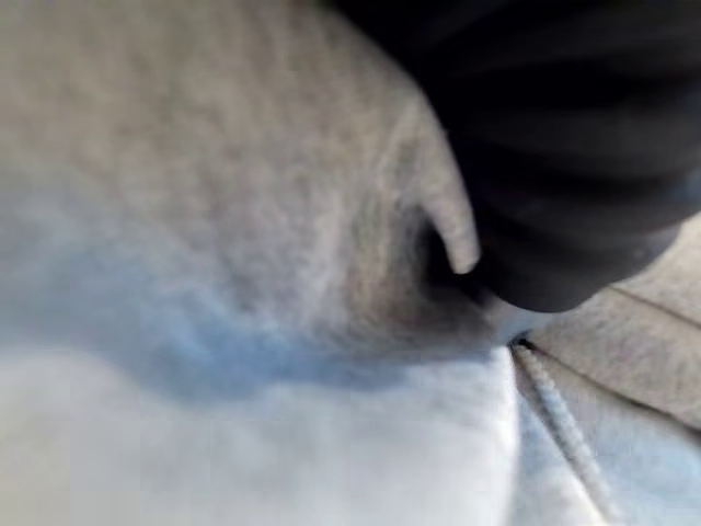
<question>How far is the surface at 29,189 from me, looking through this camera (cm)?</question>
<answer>8.7 centimetres</answer>
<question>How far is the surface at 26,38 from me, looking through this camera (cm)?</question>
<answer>7.6 centimetres</answer>
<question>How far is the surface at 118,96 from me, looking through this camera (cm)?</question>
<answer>8.8 centimetres</answer>
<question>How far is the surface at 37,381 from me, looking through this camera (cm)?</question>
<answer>6.7 centimetres</answer>
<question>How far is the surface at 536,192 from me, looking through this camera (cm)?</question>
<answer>7.3 centimetres</answer>
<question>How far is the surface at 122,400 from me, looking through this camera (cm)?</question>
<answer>7.4 centimetres</answer>
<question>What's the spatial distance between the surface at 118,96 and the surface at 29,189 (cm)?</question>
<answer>3.3 centimetres</answer>
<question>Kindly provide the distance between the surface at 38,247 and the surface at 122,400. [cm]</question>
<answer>4.3 centimetres</answer>
